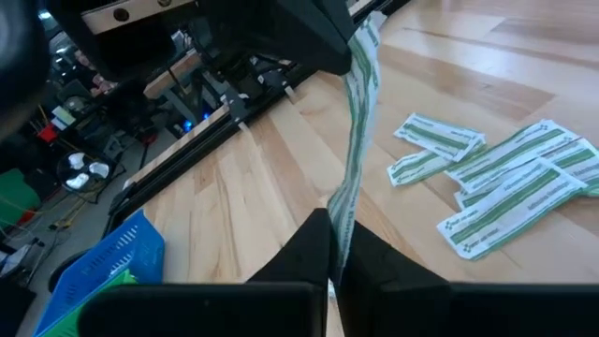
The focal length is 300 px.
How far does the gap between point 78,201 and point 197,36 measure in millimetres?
4443

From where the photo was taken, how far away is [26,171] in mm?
3760

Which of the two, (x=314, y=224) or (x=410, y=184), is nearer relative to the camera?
(x=314, y=224)

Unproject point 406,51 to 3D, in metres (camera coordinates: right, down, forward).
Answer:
(0.151, -0.172, 0.432)

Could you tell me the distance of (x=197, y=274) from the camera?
355mm

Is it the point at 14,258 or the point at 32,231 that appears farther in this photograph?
the point at 32,231

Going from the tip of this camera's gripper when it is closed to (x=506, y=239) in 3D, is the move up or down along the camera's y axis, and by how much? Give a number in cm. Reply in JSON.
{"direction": "down", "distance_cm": 2.6}

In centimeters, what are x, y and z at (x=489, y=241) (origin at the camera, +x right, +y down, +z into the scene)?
(12.8, 4.8, 20.5)

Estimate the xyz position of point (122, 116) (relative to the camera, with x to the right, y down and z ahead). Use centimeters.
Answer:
(-221.0, -67.4, 371.1)

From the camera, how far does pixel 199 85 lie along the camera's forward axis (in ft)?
8.38

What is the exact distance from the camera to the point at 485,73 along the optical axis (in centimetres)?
31.5

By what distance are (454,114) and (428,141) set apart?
0.133 feet

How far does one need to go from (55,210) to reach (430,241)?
17.103 ft

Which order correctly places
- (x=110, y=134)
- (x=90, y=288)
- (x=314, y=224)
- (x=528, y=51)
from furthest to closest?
1. (x=110, y=134)
2. (x=90, y=288)
3. (x=528, y=51)
4. (x=314, y=224)

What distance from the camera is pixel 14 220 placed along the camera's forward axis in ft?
12.73

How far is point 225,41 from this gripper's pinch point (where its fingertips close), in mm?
104

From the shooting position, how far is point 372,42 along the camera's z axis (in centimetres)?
9.5

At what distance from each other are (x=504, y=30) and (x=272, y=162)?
323 millimetres

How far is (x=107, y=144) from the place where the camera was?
389.8 centimetres

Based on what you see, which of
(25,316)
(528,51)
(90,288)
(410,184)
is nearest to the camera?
(410,184)

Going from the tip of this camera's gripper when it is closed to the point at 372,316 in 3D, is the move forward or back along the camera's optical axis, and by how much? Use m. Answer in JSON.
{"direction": "back", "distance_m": 0.049}

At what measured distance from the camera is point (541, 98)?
10.15 inches

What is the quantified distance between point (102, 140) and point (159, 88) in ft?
9.30

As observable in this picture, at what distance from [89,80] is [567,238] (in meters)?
4.38

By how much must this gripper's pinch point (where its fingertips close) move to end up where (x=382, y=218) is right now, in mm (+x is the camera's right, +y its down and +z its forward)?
(61, 23, 157)

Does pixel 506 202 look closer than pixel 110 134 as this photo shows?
Yes

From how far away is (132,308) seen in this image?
35 mm
